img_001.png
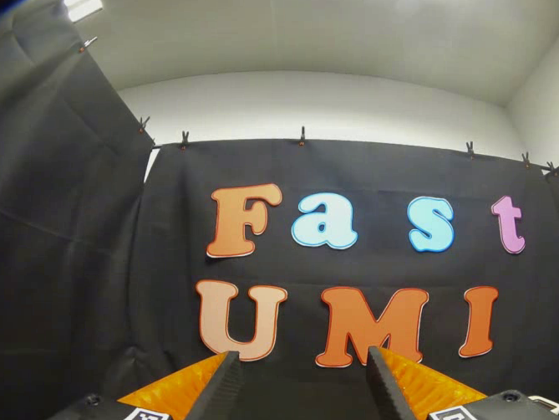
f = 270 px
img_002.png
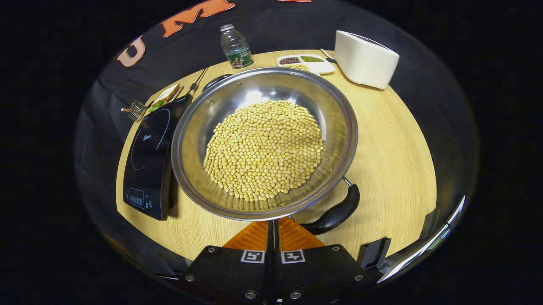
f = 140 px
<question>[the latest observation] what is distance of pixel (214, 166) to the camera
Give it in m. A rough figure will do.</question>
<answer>0.18 m.</answer>
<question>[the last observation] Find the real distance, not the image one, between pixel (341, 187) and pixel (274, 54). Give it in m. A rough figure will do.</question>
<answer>0.50 m.</answer>
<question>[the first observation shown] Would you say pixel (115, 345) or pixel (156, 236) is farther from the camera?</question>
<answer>Pixel (156, 236).</answer>
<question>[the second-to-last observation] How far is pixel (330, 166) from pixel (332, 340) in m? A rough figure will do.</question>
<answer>0.68 m.</answer>
